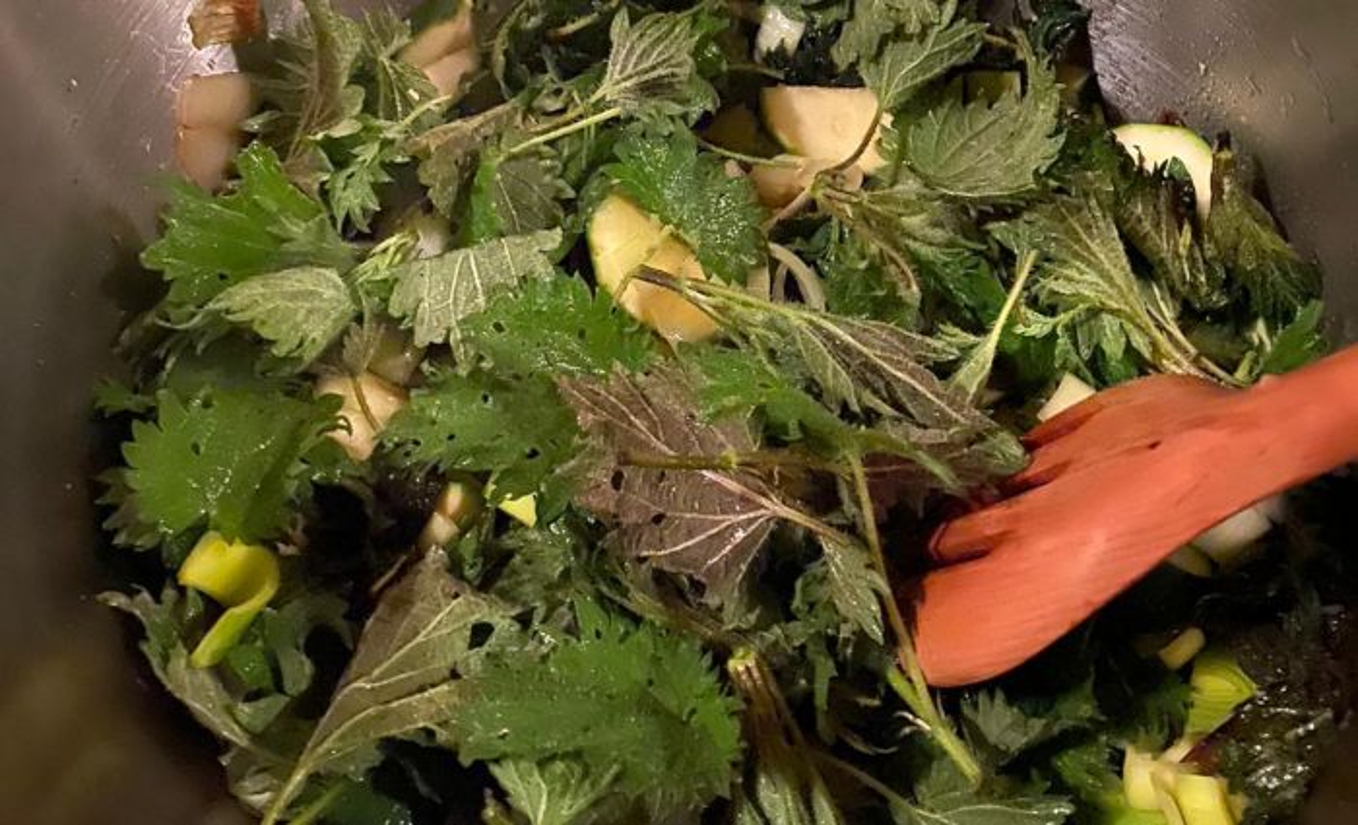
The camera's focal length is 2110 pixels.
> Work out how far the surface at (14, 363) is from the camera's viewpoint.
About 47.5 cm
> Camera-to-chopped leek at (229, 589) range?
About 46.9 cm
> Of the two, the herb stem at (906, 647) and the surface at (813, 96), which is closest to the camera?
The herb stem at (906, 647)
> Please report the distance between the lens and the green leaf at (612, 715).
About 42.5 cm
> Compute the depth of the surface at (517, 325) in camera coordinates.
About 45.2 cm
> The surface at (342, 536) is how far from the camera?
About 49.4 cm
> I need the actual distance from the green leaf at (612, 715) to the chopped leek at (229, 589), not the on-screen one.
About 9.9 cm
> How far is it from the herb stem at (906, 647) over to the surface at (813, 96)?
About 15.7 cm
